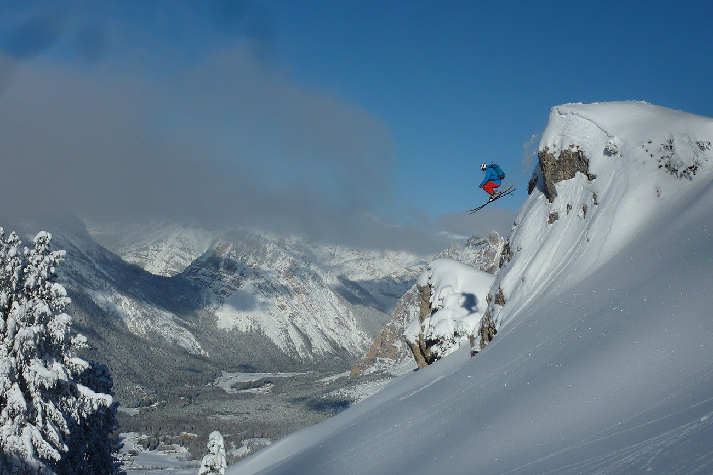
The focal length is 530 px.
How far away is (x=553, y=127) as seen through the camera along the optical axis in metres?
27.4

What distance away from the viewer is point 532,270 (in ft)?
82.2

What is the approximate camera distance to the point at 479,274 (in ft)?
138

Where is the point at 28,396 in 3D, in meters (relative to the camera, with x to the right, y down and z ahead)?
(-10.97, 5.31, 17.57)

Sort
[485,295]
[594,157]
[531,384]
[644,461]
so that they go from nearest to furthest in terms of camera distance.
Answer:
[644,461]
[531,384]
[594,157]
[485,295]

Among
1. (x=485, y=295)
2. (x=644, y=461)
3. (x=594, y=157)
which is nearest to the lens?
(x=644, y=461)

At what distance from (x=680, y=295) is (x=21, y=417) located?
19750mm

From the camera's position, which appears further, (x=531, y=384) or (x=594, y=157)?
(x=594, y=157)

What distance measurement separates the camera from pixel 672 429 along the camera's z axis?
8733 millimetres

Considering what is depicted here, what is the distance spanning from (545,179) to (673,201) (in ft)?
26.5

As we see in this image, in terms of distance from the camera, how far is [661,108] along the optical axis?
83.4ft

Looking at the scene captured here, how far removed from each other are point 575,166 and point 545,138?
246 cm

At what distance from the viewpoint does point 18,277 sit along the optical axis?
684 inches

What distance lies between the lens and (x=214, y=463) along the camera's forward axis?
23.3 meters

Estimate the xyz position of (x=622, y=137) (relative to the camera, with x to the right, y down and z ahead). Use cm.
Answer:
(1194, -449, 2375)

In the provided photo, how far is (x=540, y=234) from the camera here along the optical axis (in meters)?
27.2

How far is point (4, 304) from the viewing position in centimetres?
1701

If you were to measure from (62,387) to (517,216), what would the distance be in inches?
976

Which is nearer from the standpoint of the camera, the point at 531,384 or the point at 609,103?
the point at 531,384

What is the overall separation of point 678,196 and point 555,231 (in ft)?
20.0

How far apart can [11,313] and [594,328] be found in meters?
18.2

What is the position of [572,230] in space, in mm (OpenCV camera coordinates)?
(9774, -323, 23984)
